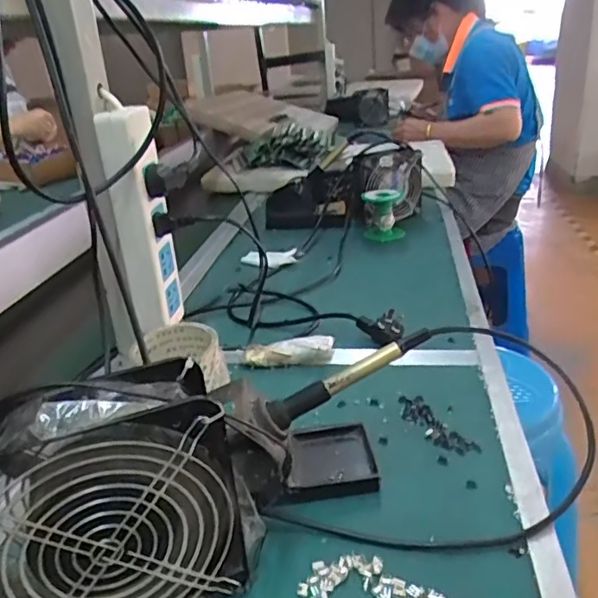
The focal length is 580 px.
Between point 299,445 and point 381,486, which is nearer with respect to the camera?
point 381,486

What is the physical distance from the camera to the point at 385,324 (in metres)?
0.626

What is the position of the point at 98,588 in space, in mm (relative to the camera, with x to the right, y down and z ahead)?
(-110, 159, 319)

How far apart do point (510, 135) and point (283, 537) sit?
4.946ft

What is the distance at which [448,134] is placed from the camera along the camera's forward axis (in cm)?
163.0

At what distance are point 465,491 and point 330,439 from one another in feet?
0.379

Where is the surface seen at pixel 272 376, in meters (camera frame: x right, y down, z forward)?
(-0.027, 0.080, 0.598)

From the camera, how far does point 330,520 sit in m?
0.411

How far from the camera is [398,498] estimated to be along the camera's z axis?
1.386 ft

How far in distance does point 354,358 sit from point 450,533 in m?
0.269

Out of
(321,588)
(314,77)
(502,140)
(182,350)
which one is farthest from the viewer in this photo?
(314,77)

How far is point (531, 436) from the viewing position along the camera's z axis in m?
1.010

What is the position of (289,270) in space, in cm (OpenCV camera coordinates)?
(-1.5, -4.5, 89.9)

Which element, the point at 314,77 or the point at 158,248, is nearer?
the point at 158,248

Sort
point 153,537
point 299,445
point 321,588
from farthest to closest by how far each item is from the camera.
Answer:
point 299,445
point 321,588
point 153,537

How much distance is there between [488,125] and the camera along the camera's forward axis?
1566 mm

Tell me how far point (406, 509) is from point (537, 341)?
5.795 feet

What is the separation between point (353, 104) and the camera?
2.457 m

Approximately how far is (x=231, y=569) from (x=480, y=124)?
146.2 cm

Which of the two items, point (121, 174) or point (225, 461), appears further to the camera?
point (121, 174)

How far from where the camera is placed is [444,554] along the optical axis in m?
0.380

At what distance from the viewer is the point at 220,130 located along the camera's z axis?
5.780ft

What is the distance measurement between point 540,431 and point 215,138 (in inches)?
49.74
